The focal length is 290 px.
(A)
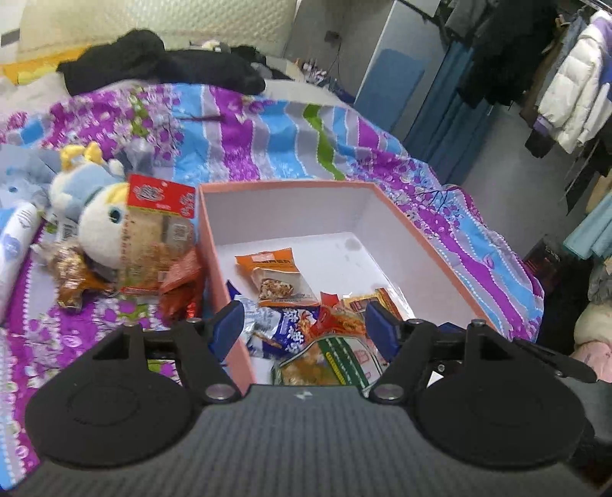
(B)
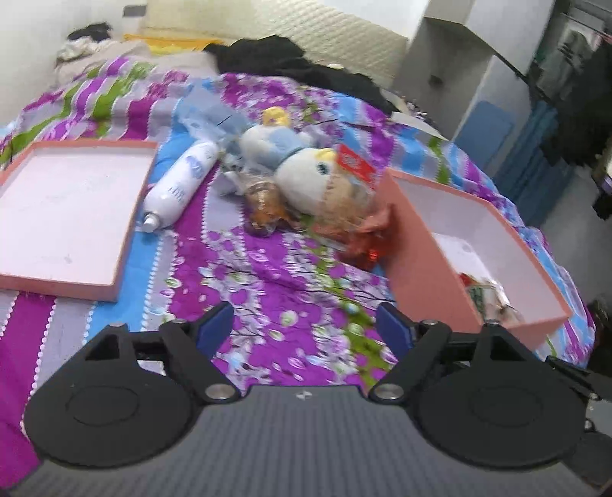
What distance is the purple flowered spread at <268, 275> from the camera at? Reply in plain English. In this image, the depth of the purple flowered spread at <268, 275> is roughly 35 cm.
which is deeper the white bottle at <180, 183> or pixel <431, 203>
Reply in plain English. From the camera's viewpoint, the farther of the white bottle at <180, 183> and pixel <431, 203> is pixel <431, 203>.
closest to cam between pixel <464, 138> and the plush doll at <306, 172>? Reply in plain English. In this photo, of pixel <464, 138> and the plush doll at <306, 172>, the one closer to the camera is the plush doll at <306, 172>.
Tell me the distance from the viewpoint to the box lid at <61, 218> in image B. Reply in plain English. By my estimate, the box lid at <61, 218> in image B is 31 cm from the camera.
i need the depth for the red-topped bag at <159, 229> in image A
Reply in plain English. The camera sees the red-topped bag at <159, 229> in image A at a depth of 34 cm.
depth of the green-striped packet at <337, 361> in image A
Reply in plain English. The camera sees the green-striped packet at <337, 361> in image A at a depth of 31 cm.
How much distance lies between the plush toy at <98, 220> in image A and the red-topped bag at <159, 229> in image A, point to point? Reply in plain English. The real-world distance between the plush toy at <98, 220> in image A and the red-topped bag at <159, 229> in image A is approximately 9 cm.
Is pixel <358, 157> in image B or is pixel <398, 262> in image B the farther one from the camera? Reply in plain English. Between pixel <358, 157> in image B and pixel <398, 262> in image B, the object deeper in the scene is pixel <358, 157> in image B.
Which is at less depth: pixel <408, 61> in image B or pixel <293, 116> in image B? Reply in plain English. Between pixel <408, 61> in image B and pixel <293, 116> in image B, the lens is nearest to pixel <293, 116> in image B.
